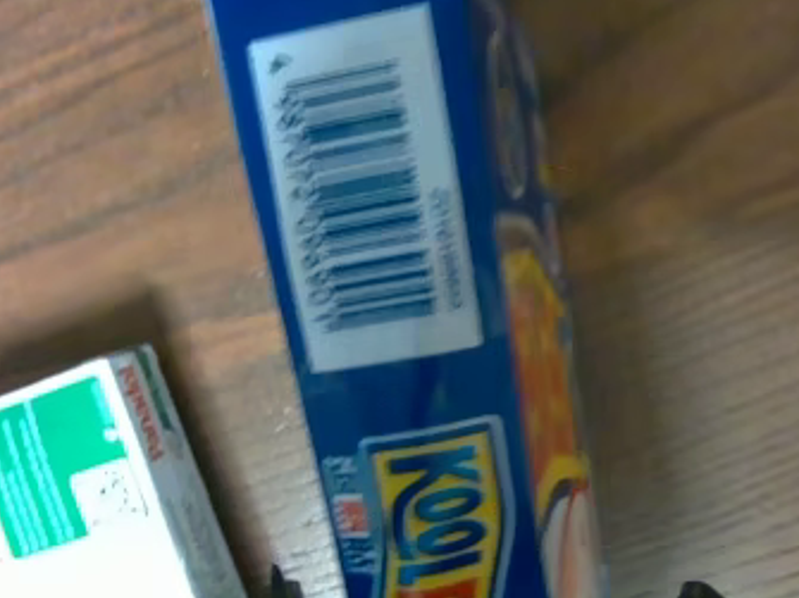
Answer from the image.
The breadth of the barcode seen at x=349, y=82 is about 18 mm.
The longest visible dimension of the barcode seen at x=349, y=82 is 32 mm.
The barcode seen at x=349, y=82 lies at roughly 74 mm from the camera.
